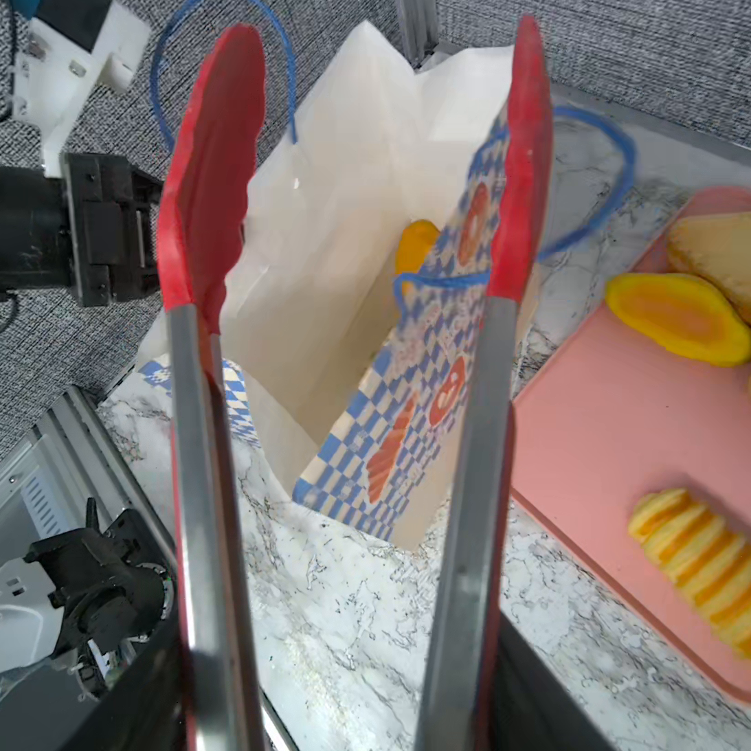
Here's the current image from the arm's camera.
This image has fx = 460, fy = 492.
Operator: Would a person carrying the ridged striped roll at (740, 593) over to the flat pink tray at (626, 431) have to move it toward the right or the left side of the photo?
Robot: left
Operator: The gripper won't move. Which way, right or left in this image, does the oval orange-centred roll at (679, 320) have to travel to get in line with it?
Robot: left
Operator: Determine whether the flat pink tray at (626, 431) is down or up from the ridged striped roll at (740, 593) in the image.
Robot: up
Operator: Which vertical direction in the frame gets the oval orange-centred roll at (679, 320) over to the ridged striped roll at (740, 593)?
Robot: down
